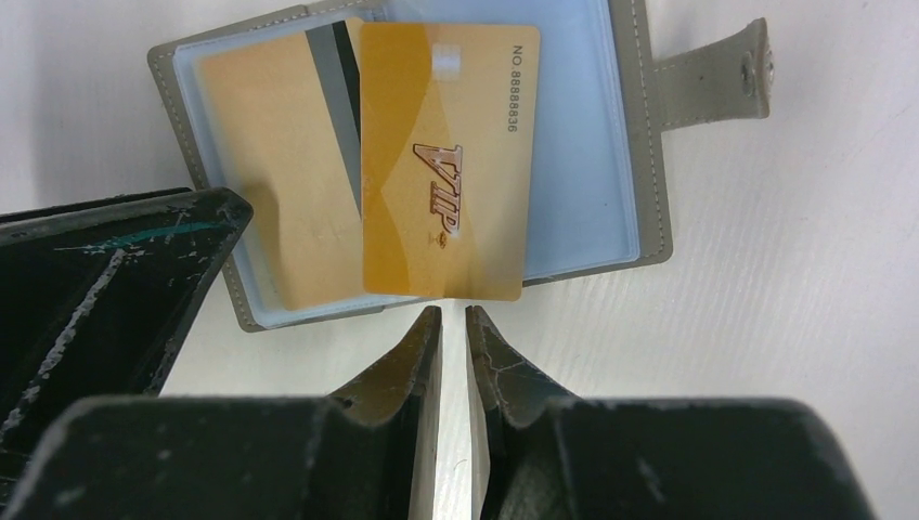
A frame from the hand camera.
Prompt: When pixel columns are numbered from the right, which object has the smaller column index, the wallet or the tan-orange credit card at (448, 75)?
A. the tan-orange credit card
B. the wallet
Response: B

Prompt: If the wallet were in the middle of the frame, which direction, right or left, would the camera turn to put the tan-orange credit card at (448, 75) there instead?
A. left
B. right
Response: A

